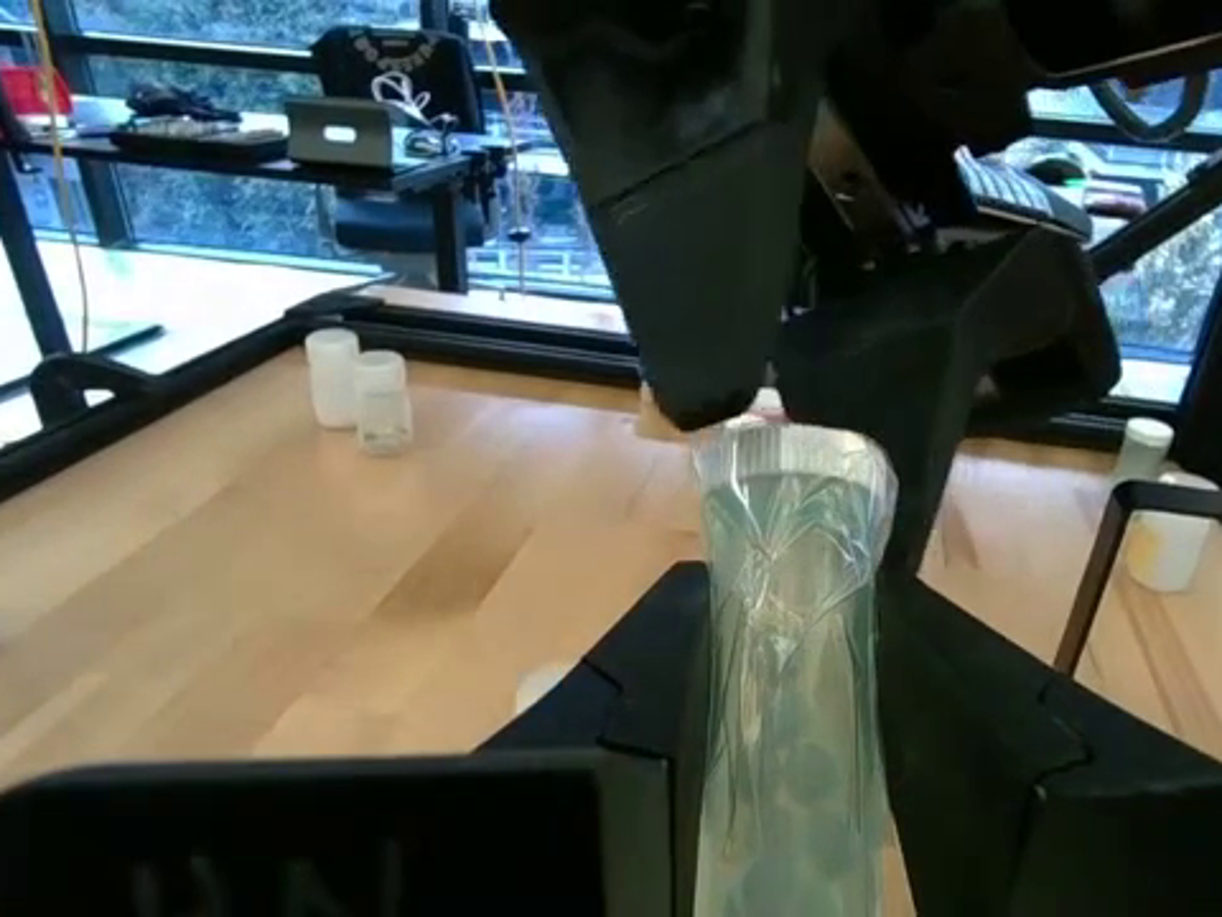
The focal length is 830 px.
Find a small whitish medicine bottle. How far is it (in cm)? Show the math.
Position in the image: (378, 370)
Opposite edges: (380, 351), (386, 453)
Apparent span = √((386 - 380)² + (453 - 351)²) = 102 px
Physical span ≈ 6.7 cm
Distance = focal length · physical span / apparent span = 830 · 6.7 / 102 = 54.5 cm
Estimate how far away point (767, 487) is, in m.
0.105
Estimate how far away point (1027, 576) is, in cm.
47.2
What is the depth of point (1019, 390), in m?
0.204
